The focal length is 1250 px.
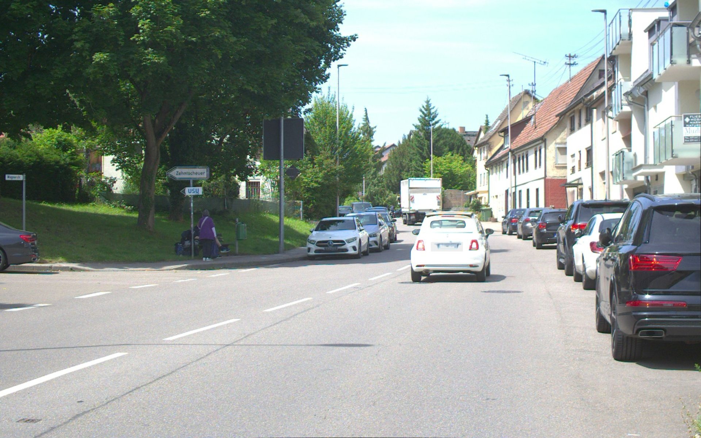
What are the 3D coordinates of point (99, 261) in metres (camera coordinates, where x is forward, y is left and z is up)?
(36.09, 7.18, -1.34)

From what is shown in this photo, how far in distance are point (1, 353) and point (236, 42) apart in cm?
2519

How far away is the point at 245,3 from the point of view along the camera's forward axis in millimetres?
38876

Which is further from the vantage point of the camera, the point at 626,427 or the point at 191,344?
the point at 191,344

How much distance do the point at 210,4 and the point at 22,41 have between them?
8.24m

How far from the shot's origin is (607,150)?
64.1 metres

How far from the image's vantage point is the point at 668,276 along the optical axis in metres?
11.8

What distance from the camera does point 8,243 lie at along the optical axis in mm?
32156

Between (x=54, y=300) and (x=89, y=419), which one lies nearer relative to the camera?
(x=89, y=419)

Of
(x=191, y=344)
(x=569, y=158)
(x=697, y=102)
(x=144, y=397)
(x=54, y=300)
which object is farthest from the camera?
(x=569, y=158)

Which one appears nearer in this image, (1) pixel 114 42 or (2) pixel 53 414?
(2) pixel 53 414

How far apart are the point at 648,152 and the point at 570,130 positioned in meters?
25.5

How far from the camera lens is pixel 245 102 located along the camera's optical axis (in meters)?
42.1

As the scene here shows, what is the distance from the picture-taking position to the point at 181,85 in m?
42.8

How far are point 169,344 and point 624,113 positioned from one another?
47.1m

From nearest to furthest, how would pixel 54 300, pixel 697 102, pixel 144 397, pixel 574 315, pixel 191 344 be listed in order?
pixel 144 397
pixel 191 344
pixel 574 315
pixel 54 300
pixel 697 102

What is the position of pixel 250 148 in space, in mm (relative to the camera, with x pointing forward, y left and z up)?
(53294, 4166, 2823)

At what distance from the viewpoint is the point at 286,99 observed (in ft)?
136

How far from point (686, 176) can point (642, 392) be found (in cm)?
3455

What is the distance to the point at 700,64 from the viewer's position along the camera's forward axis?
122 feet

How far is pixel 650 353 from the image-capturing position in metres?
12.4

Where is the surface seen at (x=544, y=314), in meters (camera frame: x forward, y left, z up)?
(18.23, -2.87, -1.45)

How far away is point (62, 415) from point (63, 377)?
2.17 meters
